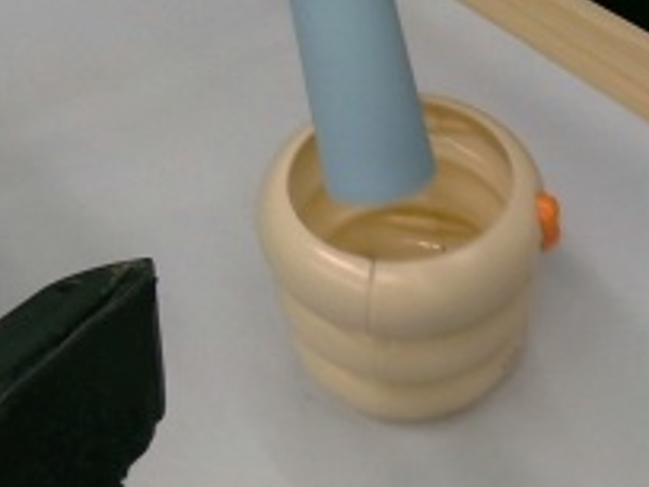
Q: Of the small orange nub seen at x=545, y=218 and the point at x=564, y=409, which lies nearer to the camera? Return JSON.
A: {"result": "small orange nub seen at x=545, y=218"}
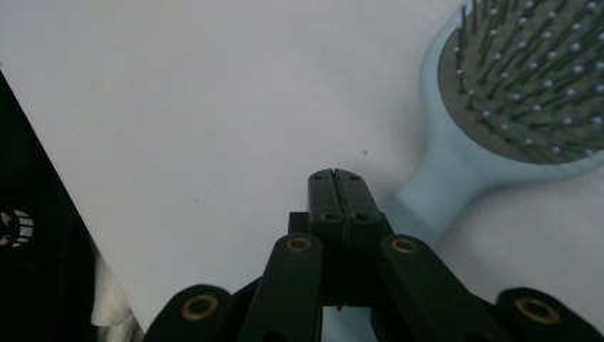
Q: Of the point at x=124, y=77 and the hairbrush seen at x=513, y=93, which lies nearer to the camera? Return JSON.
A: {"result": "hairbrush seen at x=513, y=93"}
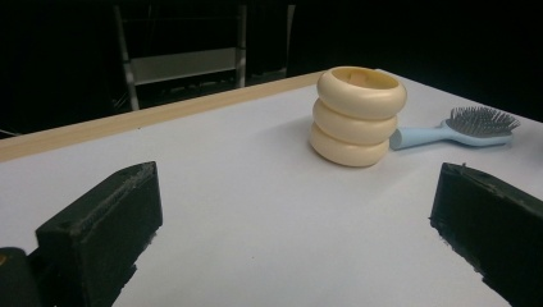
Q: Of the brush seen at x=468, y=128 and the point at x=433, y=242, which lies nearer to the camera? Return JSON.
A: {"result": "point at x=433, y=242"}
